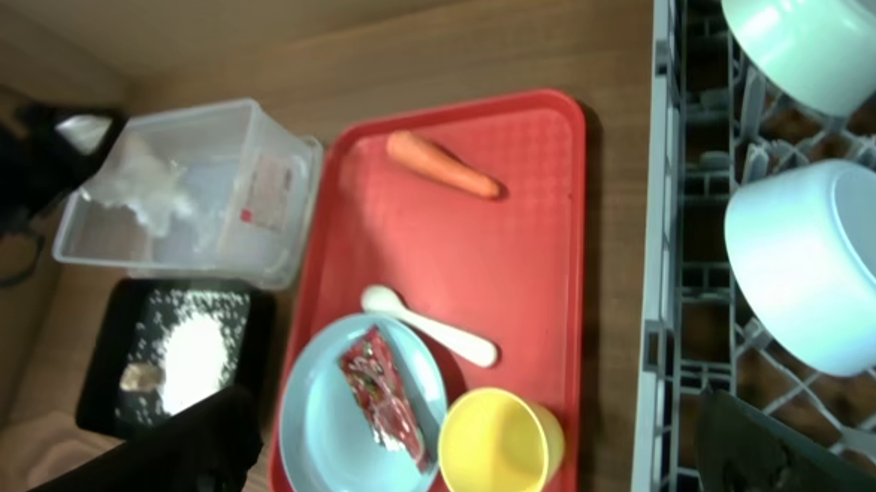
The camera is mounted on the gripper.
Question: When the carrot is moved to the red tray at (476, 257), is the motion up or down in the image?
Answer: Down

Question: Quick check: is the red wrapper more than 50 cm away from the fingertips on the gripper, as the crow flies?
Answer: No

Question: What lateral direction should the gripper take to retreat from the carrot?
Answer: Right

